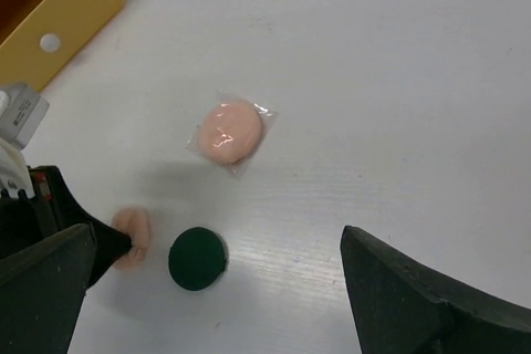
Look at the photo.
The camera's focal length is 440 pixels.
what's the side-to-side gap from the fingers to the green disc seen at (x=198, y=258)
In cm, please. left by 2.3 cm
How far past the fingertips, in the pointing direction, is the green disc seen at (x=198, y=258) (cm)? 10.2 cm
